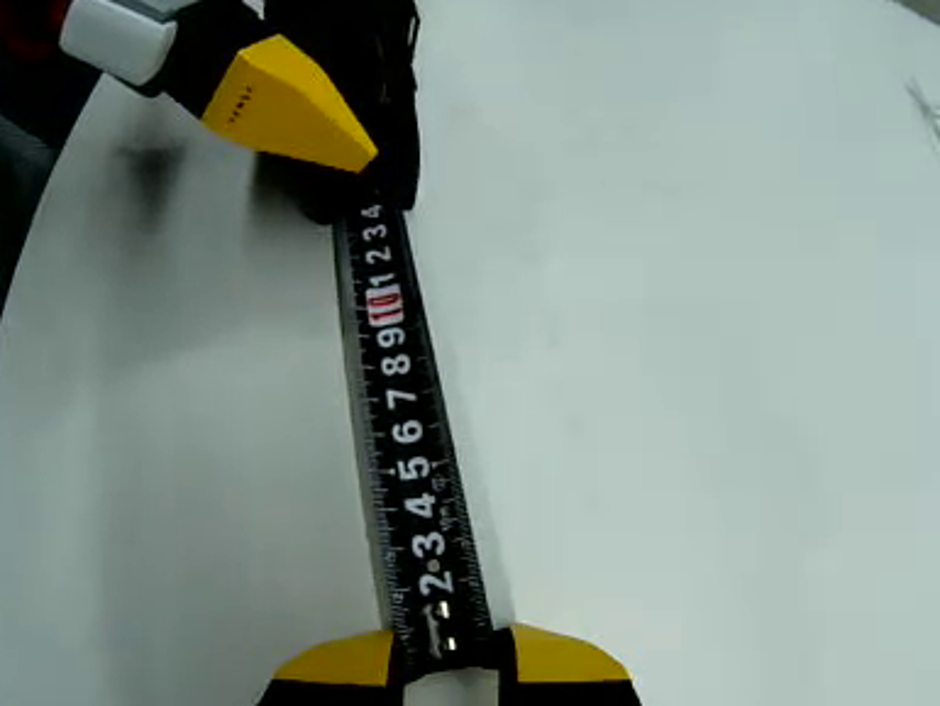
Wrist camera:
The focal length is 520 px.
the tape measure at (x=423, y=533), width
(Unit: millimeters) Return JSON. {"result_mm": 23}
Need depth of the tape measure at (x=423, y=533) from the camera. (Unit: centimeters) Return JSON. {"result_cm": 11}
